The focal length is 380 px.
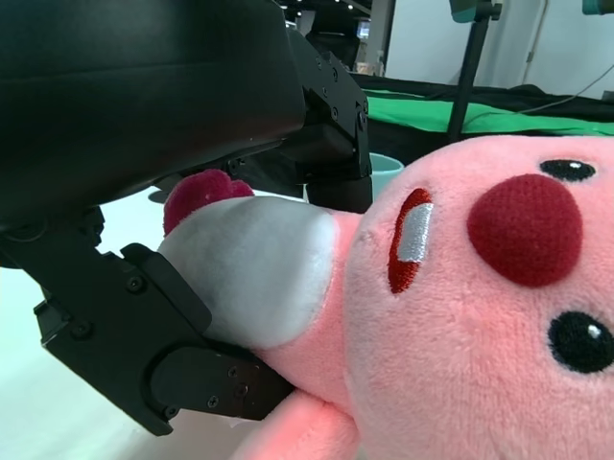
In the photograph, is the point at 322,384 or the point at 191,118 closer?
the point at 191,118

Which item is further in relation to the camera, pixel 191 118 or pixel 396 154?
pixel 396 154

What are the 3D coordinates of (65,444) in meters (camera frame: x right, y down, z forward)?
(-0.100, 0.087, 0.153)

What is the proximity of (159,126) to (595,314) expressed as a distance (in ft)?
0.248

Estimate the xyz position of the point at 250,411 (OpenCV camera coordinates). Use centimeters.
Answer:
(-1.6, 4.6, 9.7)

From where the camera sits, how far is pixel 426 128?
0.802 meters

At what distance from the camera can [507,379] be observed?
0.061 m

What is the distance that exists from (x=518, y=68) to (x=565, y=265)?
1945 millimetres

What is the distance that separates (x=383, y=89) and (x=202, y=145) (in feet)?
3.655

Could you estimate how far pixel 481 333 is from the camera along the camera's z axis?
0.064 metres

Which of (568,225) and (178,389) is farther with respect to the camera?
(178,389)

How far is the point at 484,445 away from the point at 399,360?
0.73 inches

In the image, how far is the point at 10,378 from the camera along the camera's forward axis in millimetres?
178

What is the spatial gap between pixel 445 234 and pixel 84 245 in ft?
0.226

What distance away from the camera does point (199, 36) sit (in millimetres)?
64

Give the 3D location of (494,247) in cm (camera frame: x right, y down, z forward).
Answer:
(3.2, 0.3, 6.7)

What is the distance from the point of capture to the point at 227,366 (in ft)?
0.301

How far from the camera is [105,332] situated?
0.075 meters

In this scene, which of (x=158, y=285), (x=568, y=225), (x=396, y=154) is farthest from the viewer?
(x=396, y=154)

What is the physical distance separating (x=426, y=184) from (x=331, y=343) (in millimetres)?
41

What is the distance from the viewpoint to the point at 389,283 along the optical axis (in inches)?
3.01

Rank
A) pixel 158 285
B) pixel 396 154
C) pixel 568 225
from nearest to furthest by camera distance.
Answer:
1. pixel 568 225
2. pixel 158 285
3. pixel 396 154

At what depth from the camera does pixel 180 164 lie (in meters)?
0.069
